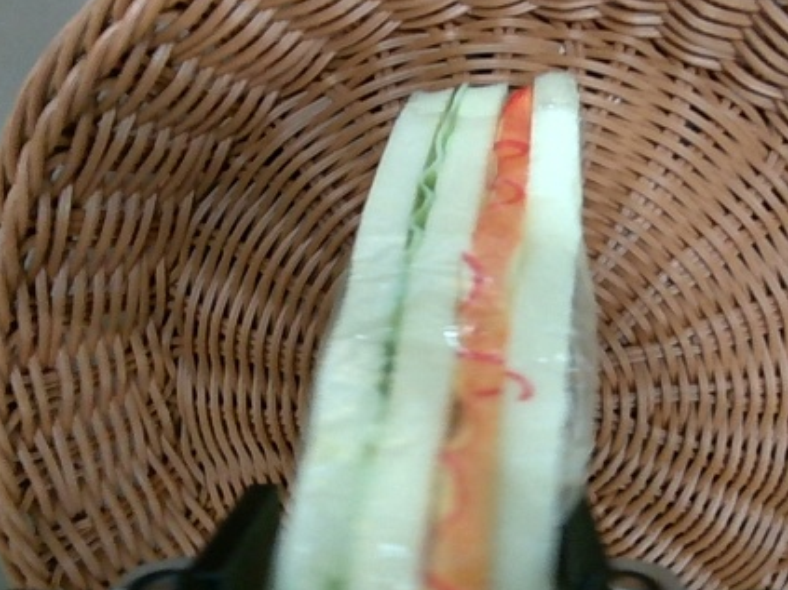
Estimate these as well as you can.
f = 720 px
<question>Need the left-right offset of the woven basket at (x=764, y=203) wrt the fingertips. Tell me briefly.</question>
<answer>Something like 97 millimetres right.</answer>
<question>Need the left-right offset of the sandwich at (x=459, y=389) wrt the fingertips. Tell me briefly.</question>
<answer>Something like 9 millimetres right.</answer>
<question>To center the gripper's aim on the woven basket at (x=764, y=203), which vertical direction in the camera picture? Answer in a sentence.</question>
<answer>It's up.</answer>
